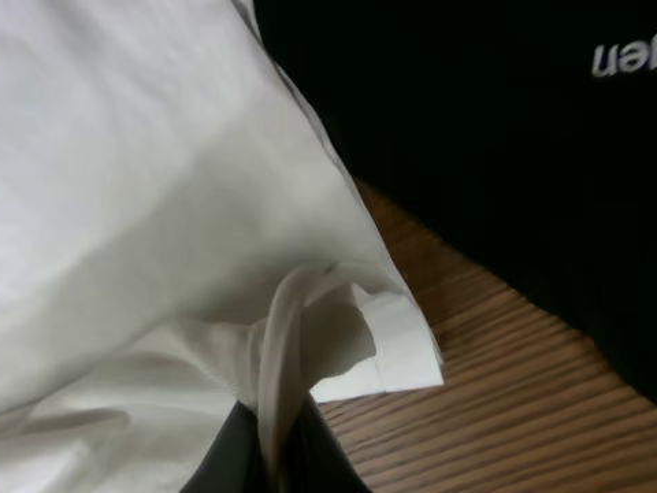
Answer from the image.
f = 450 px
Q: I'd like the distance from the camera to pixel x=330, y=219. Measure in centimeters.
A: 19.3
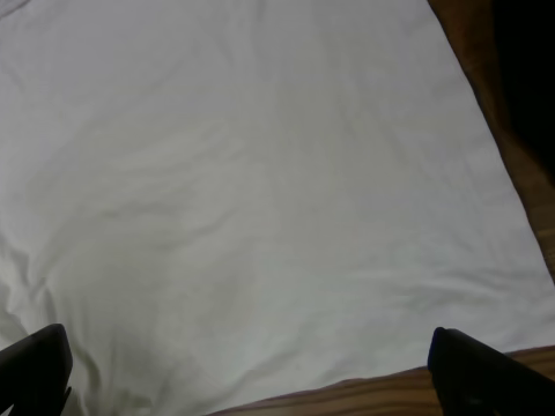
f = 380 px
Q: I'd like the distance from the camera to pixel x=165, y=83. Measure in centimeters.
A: 32.5
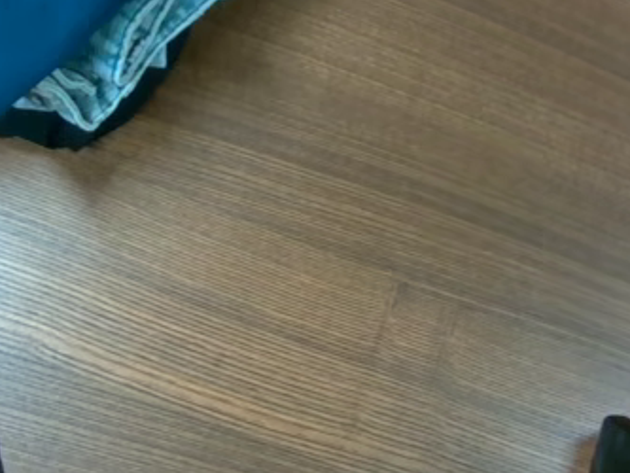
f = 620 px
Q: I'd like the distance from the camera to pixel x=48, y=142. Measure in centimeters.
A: 29.7
